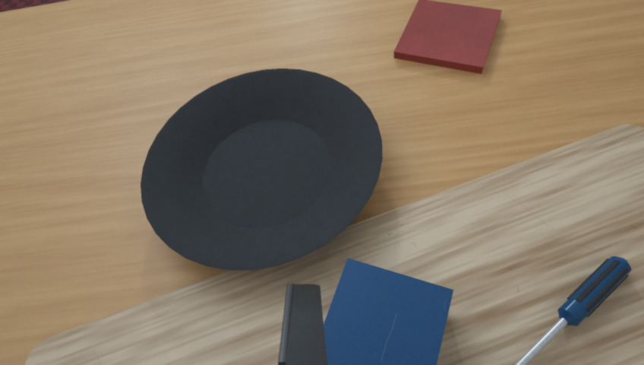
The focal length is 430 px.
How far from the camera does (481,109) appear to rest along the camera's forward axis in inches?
11.49

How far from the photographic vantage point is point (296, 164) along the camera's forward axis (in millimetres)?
280

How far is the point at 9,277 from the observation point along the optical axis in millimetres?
271

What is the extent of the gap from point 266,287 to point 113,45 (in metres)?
0.282

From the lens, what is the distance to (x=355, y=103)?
28.1 cm

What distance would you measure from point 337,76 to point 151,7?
0.213m

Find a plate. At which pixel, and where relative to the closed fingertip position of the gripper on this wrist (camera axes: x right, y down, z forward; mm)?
[261,169], offset (7, -36, 172)

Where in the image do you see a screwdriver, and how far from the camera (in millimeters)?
(584, 300), 205 millimeters

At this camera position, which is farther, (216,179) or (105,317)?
(216,179)

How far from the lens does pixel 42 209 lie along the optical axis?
0.973 ft

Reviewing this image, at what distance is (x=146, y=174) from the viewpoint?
27.1cm

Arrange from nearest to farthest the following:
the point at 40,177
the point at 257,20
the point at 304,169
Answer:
the point at 304,169, the point at 40,177, the point at 257,20

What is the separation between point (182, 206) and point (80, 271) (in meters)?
0.075

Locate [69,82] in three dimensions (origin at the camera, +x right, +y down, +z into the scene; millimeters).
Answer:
(-216, -85, 368)

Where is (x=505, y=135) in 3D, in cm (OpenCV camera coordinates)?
(11.8, -3.0, 27.8)

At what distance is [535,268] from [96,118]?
12.82 inches

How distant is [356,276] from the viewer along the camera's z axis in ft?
0.676

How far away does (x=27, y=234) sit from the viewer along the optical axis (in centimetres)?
28.7

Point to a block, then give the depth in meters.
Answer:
(385, 318), 0.194 meters

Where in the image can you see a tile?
(448, 36)
